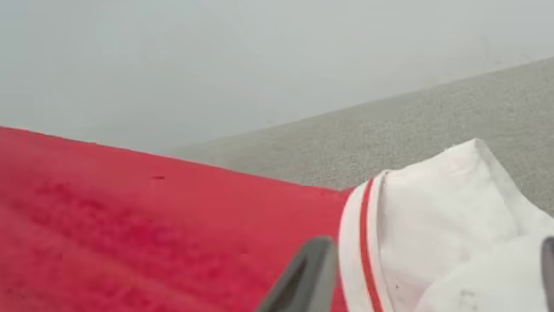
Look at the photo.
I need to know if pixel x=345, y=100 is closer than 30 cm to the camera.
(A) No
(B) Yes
(A) No
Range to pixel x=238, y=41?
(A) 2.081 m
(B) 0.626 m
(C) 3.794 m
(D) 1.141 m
(B) 0.626 m
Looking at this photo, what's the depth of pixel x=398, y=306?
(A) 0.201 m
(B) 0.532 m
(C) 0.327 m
(A) 0.201 m
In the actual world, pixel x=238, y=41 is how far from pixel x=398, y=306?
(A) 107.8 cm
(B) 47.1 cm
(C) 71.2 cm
(B) 47.1 cm
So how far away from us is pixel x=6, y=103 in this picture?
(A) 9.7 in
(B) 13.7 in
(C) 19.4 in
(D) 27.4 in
(D) 27.4 in
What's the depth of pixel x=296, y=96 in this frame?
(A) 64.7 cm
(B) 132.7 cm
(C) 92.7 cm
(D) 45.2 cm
(A) 64.7 cm
